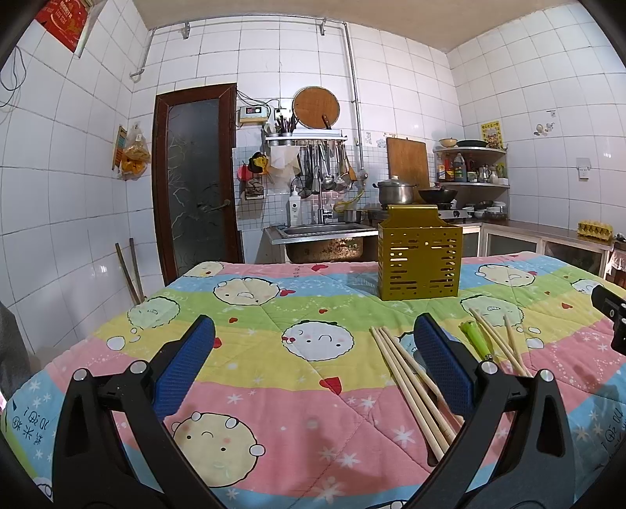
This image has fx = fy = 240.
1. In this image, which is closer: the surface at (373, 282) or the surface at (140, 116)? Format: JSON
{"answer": "surface at (373, 282)"}
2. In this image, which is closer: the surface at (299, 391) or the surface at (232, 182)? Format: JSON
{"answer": "surface at (299, 391)"}
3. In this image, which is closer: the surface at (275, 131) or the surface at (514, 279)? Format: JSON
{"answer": "surface at (514, 279)"}
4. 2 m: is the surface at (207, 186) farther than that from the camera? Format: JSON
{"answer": false}
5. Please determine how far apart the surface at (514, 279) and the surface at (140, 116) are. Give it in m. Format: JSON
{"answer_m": 2.26}
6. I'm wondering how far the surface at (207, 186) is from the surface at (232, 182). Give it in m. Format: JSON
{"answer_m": 0.19}
